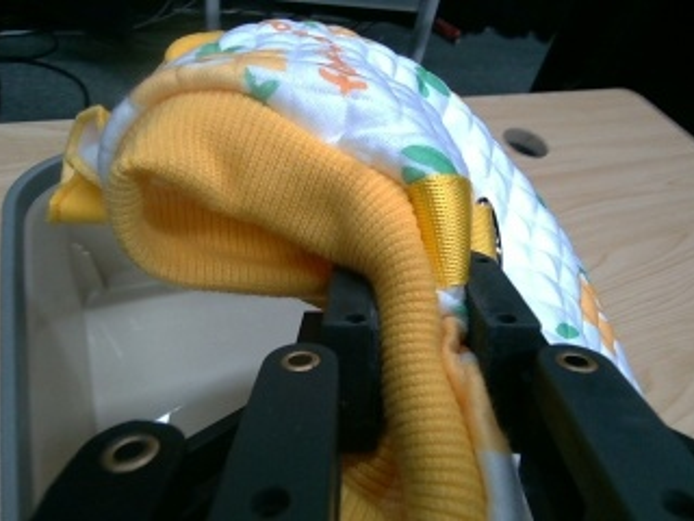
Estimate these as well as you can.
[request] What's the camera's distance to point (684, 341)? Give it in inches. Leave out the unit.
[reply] 13.4
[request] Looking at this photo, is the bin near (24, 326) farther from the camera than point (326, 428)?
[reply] yep
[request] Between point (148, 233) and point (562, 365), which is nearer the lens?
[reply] point (562, 365)
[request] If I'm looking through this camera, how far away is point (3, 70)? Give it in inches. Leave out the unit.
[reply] 55.6
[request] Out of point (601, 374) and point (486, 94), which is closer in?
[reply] point (601, 374)
